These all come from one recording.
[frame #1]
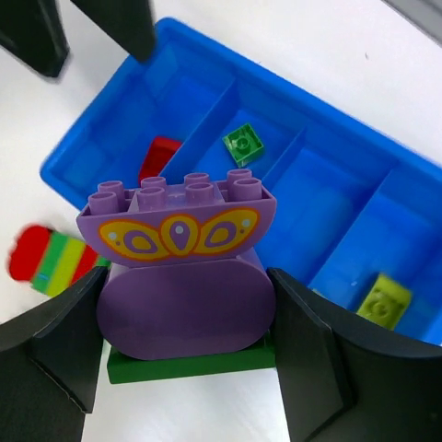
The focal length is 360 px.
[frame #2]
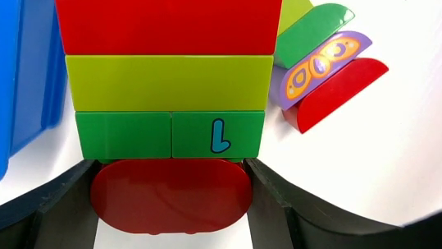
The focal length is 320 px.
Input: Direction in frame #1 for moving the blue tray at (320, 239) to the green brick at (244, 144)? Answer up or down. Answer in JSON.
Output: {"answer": "up"}
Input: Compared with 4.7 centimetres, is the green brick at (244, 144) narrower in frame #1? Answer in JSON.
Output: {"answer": true}
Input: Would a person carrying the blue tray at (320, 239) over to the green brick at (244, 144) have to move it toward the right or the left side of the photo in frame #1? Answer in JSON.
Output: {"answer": "left"}
